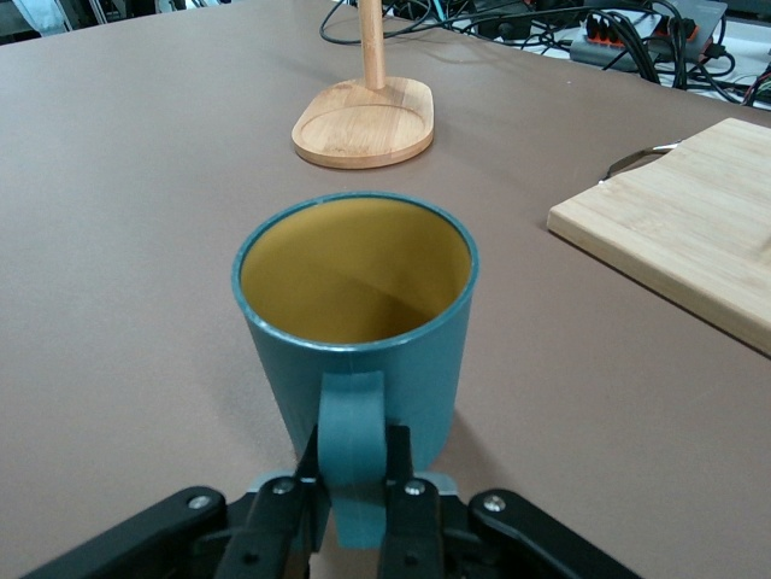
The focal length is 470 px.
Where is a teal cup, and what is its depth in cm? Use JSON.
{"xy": [354, 282], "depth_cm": 20.4}
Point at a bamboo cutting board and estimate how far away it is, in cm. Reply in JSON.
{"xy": [681, 222], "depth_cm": 29.9}
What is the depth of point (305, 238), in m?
0.185
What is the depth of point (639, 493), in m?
0.190
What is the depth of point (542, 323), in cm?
26.3
